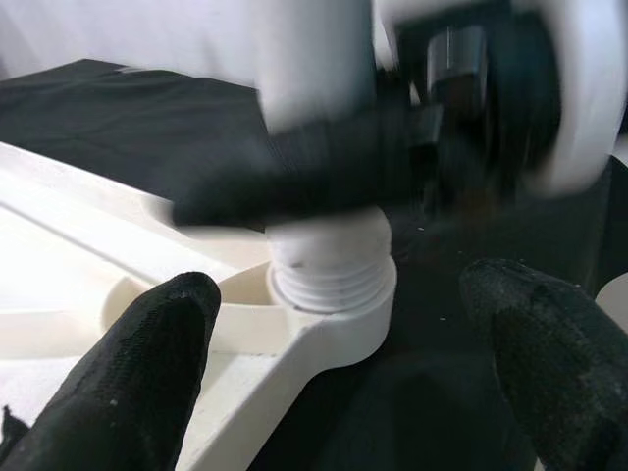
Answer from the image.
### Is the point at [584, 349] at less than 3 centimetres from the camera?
no

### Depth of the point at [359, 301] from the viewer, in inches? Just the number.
7.4

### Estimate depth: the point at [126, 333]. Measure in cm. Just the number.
6.9

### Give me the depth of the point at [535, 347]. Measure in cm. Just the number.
7.3

